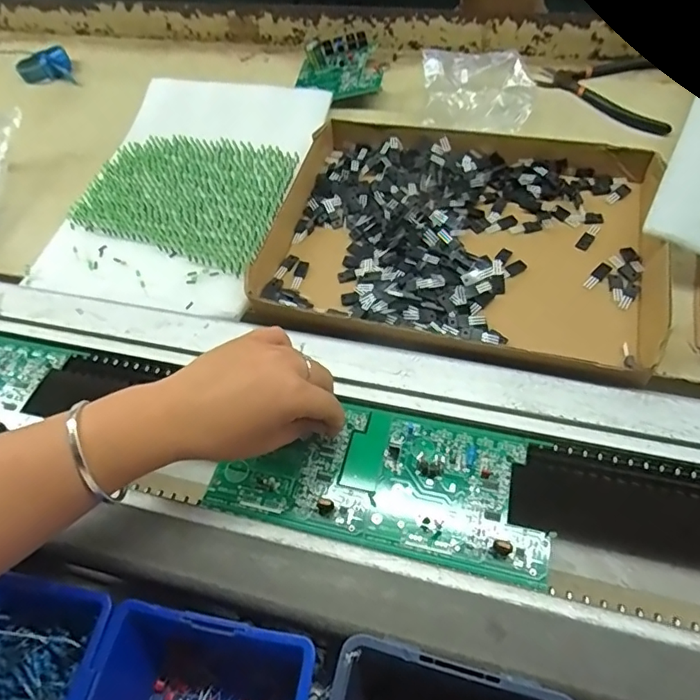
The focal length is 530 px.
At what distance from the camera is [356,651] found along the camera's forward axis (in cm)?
27.7

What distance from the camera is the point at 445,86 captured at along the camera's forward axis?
0.504 metres

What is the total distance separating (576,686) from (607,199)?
1.259ft

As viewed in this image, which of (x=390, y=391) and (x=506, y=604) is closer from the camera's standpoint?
(x=506, y=604)

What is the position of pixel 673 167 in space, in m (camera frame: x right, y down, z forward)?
(0.264, -0.149, 0.431)

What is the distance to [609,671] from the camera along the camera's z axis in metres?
0.268

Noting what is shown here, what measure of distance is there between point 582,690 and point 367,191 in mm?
411

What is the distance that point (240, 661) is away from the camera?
0.331 meters

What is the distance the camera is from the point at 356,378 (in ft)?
1.257

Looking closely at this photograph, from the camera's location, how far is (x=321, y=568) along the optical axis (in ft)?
1.001

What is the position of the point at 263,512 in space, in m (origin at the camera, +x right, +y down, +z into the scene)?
(-0.056, 0.105, 0.341)

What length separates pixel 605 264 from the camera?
0.433m

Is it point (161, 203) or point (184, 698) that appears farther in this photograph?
point (161, 203)

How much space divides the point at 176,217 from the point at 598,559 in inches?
18.46

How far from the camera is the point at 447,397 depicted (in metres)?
0.372

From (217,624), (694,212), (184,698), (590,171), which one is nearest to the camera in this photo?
(217,624)

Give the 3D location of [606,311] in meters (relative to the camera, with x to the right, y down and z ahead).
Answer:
(0.201, -0.030, 0.414)

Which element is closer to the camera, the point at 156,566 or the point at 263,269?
the point at 156,566

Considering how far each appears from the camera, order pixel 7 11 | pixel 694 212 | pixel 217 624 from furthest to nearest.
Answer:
pixel 7 11 → pixel 694 212 → pixel 217 624

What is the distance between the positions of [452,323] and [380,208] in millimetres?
138

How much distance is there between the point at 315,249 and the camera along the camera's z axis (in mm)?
476

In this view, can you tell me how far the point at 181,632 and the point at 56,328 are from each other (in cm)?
26.0

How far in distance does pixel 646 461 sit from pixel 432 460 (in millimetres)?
139
